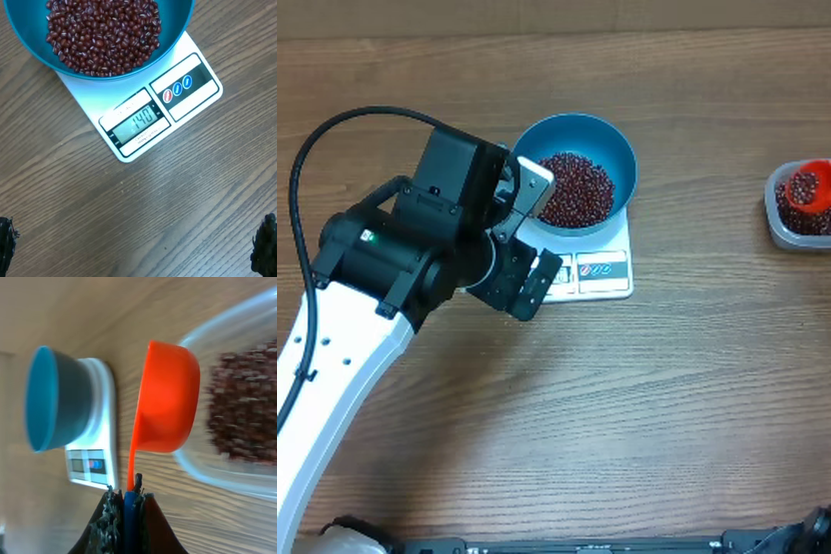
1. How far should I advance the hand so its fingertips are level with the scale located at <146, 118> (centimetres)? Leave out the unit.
21.4
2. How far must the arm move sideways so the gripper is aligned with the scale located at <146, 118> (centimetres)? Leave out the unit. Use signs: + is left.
-0.9
